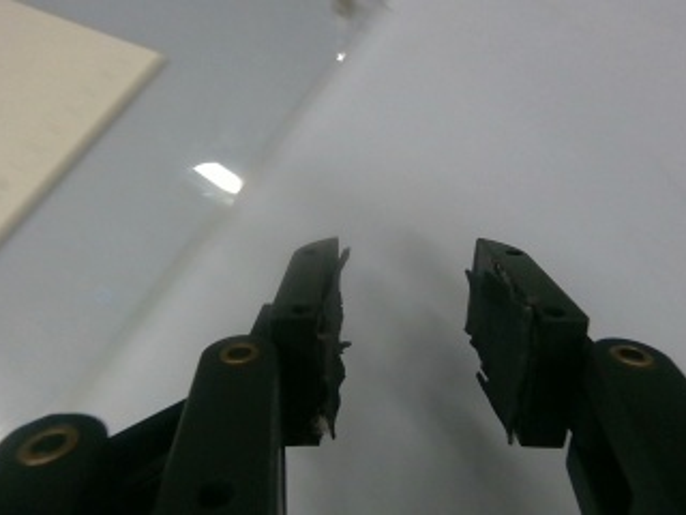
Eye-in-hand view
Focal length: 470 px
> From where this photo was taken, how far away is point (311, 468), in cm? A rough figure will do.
Maybe 13 cm.
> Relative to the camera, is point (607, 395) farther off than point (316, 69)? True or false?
False.
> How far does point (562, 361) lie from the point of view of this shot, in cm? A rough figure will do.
It's 7 cm away.
